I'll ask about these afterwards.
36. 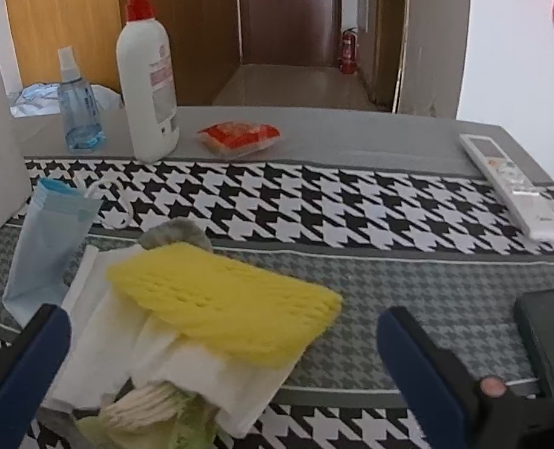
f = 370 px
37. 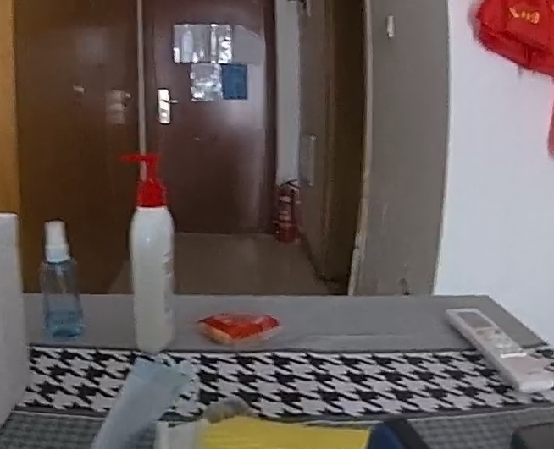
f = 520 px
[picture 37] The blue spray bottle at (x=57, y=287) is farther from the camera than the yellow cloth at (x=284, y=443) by 20.1 cm.
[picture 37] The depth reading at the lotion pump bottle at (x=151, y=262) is 49.0 cm.
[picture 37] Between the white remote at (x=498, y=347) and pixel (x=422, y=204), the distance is 116.7 cm.
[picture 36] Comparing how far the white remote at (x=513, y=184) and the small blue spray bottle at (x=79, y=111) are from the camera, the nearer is the white remote.
